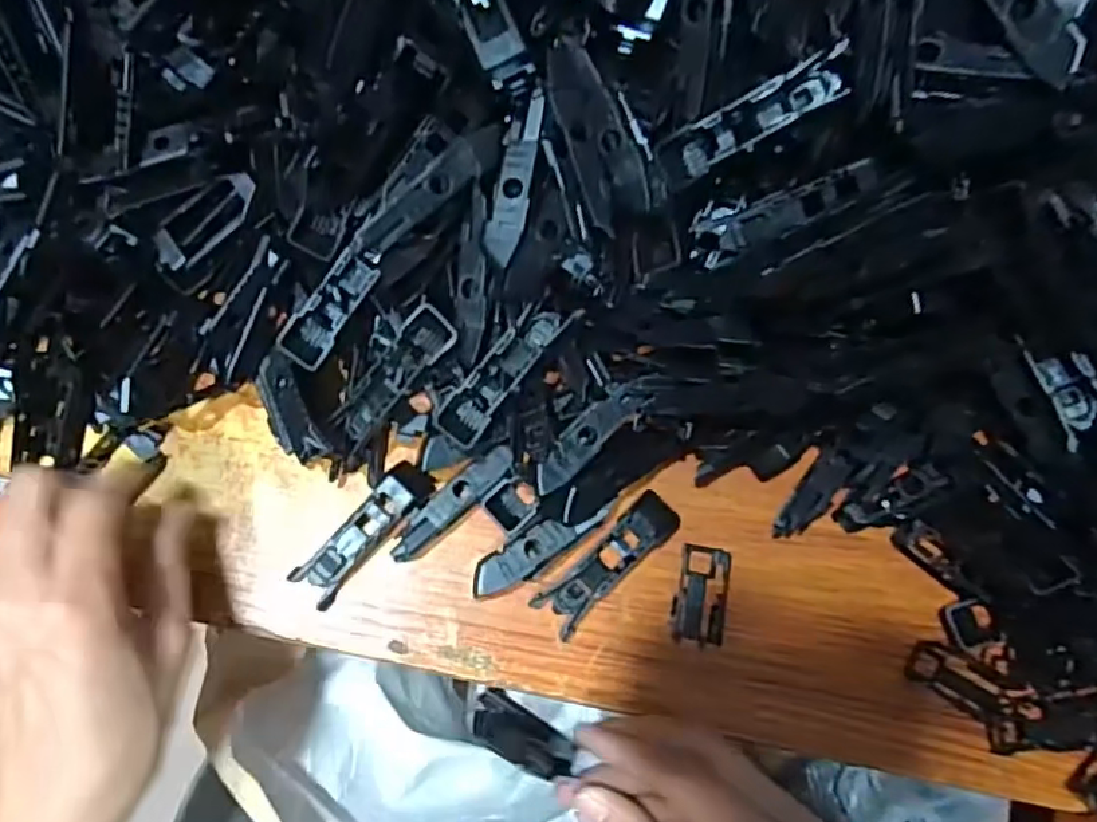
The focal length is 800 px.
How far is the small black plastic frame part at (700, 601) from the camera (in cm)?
32.6
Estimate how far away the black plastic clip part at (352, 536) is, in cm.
32.4
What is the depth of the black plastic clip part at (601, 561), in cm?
32.8
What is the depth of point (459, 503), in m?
0.318
